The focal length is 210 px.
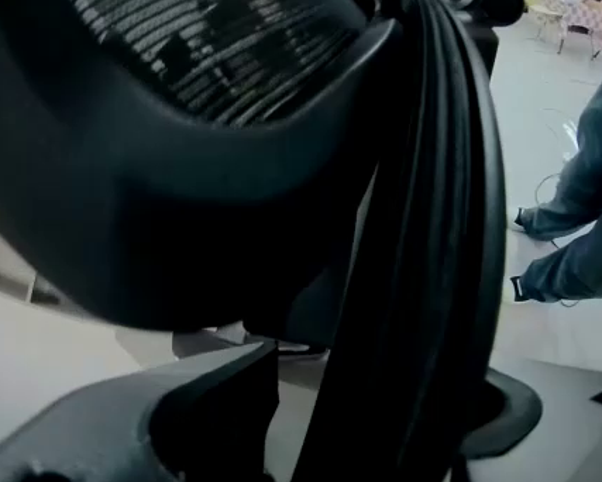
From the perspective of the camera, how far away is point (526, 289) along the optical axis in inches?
22.14

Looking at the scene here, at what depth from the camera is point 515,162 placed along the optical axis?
32.04 inches

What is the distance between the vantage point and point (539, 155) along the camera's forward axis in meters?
0.736

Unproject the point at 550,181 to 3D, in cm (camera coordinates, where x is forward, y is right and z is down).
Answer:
(66.6, 137.9, -35.8)

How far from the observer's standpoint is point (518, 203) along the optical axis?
29.44 inches

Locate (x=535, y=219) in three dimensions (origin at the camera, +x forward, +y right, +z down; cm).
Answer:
(61.5, 106.7, -10.6)

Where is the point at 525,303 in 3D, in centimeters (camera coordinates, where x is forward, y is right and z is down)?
(59.8, 97.3, 29.4)

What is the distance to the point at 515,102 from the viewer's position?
0.902 metres

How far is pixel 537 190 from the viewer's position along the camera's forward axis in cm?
70.0

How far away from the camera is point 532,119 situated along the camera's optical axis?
2.658 feet

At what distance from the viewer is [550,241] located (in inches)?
24.13

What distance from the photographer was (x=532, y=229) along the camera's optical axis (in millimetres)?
636
